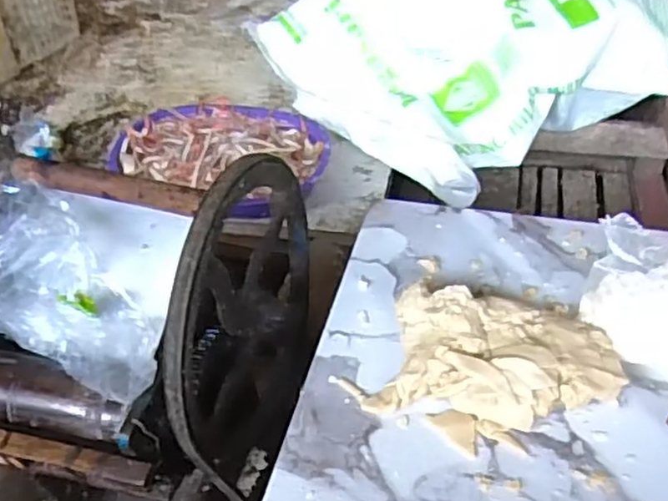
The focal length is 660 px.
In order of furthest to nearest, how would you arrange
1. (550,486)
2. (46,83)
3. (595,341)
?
(46,83) > (595,341) > (550,486)

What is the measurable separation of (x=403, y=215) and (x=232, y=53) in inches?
29.73

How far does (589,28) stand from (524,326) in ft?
2.106

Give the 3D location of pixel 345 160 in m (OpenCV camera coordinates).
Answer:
(0.022, -0.138, 1.070)

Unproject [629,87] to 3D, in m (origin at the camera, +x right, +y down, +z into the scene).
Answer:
(0.447, -0.245, 0.994)

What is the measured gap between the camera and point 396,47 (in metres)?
1.035

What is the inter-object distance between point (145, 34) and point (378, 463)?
112.8cm

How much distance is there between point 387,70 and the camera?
1.035 metres

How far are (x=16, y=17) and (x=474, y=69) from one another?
2.589 ft

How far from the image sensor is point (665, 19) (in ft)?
3.392

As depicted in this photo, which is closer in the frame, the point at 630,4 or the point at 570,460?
the point at 570,460

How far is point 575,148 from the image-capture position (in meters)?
1.127

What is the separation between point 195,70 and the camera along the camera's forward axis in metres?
1.271

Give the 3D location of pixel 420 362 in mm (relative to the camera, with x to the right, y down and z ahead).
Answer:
(65, 84, 485)

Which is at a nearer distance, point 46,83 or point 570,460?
point 570,460

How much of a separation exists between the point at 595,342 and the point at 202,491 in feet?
1.236

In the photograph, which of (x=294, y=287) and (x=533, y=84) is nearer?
(x=294, y=287)

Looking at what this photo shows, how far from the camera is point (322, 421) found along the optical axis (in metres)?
0.489

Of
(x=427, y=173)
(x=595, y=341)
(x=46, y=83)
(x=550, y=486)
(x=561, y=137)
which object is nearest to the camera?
(x=550, y=486)

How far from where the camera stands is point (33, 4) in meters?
1.269

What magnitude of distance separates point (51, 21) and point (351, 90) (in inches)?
24.70

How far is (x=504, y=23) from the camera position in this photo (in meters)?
0.979

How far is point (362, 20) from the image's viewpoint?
1.040m
